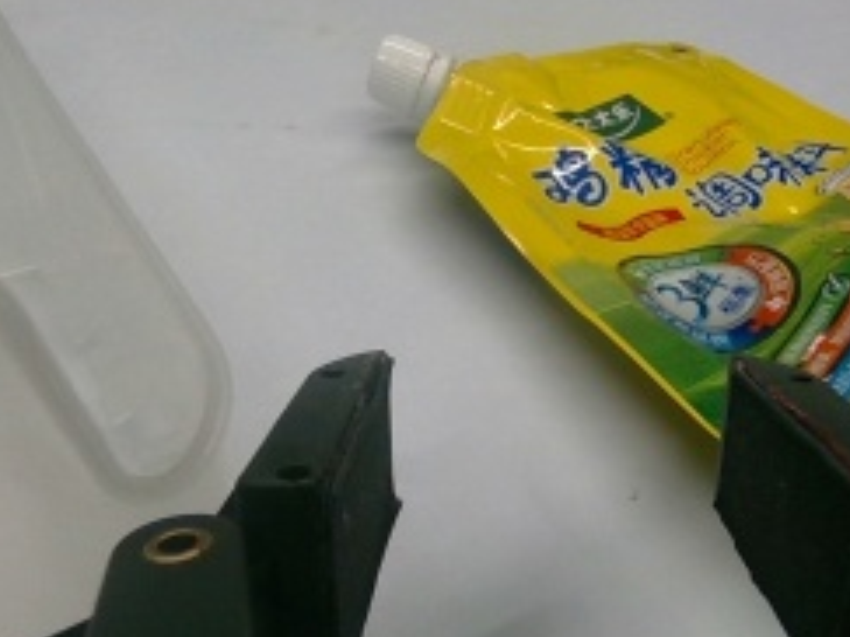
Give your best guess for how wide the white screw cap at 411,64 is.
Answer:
approx. 0.8 inches
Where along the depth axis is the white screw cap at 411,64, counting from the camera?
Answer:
approx. 8.4 inches
